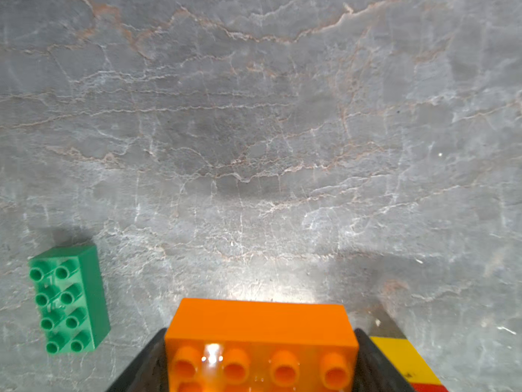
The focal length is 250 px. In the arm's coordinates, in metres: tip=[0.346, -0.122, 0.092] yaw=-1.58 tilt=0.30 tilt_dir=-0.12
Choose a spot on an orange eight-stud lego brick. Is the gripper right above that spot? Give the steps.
Orange eight-stud lego brick: at (264, 360)
Spot straight below the gripper: (261, 337)
Gap right in the image ≈ 0.001 m
Gap up in the image ≈ 0.002 m
Image right, in the arm's axes = (cos(yaw), sin(yaw)) = (cos(-1.58), sin(-1.58)) = (-0.009, -1.000)
Image up, in the arm's axes = (-sin(yaw), cos(yaw)) = (1.000, -0.009)
Move = gap right × image right + gap up × image up = 0.001 × (-0.009, -1.000) + 0.002 × (1.000, -0.009) = (0.002, -0.001) m
New position = tip + move = (0.346, -0.122) + (0.002, -0.001) = (0.348, -0.123) m
Distance to move = √(0.002² + (-0.001)²) = 0.002 m
Lined up (within 0.02 m)? 0.002 < 0.02, so yes
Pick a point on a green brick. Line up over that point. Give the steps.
Green brick: at (64, 274)
Spot straight below the gripper: (261, 337)
Gap right in the image ≈ -0.122 m
Gap up in the image ≈ -0.007 m (measured parallel to the ground, though from here the point appears above the landing spot)
Image right, in the arm's axes = (cos(yaw), sin(yaw)) = (cos(-1.58), sin(-1.58)) = (-0.009, -1.000)
Image up, in the arm's axes = (-sin(yaw), cos(yaw)) = (1.000, -0.009)
Move = gap right × image right + gap up × image up = -0.122 × (-0.009, -1.000) + (-0.007) × (1.000, -0.009) = (-0.006, 0.122) m
New position = tip + move = (0.346, -0.122) + (-0.006, 0.122) = (0.340, 0.000) m
Distance to move = √((-0.006)² + 0.122²) = 0.122 m
Lined up already (within 0.02 m)? 0.122 ≥ 0.02, so no
